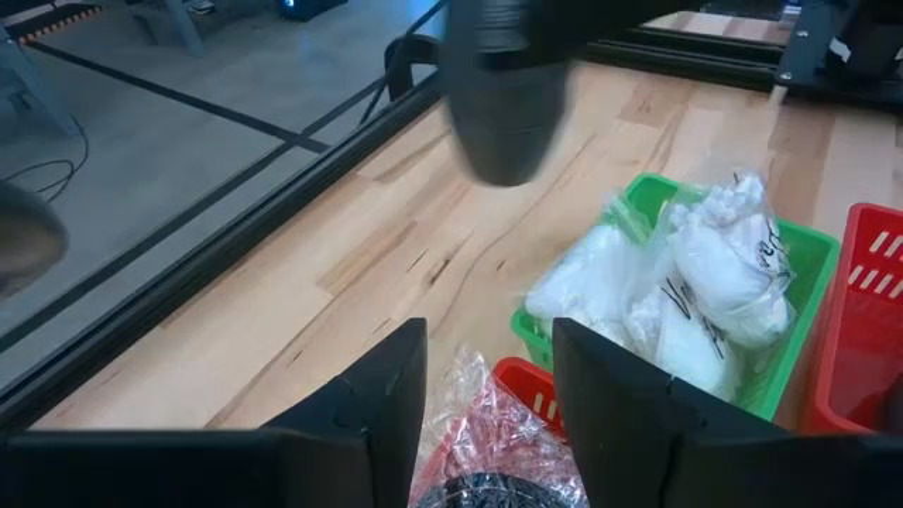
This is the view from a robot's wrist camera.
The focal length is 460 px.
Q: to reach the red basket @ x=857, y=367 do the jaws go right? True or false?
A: true
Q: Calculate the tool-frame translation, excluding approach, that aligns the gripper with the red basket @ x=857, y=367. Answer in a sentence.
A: The sideways and vertical offset from the gripper's axis to the red basket @ x=857, y=367 is 21.2 cm right and 8.7 cm down.
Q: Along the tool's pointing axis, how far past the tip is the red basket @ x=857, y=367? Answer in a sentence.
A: Ignoring sideways offset, the red basket @ x=857, y=367 is ahead of the fingertips along the approach axis by 11.9 cm.
